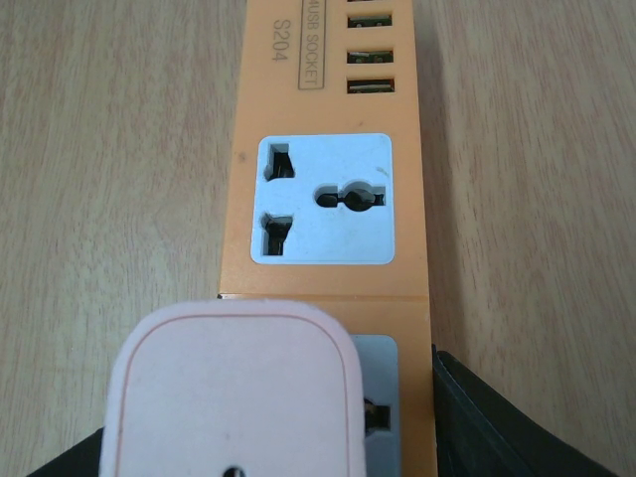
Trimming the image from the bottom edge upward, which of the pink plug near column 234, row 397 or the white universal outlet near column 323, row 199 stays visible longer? the white universal outlet
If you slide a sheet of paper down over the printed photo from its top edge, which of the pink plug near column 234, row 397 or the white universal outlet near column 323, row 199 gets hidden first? the white universal outlet
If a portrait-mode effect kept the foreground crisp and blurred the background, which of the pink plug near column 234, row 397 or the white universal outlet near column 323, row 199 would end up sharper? the pink plug
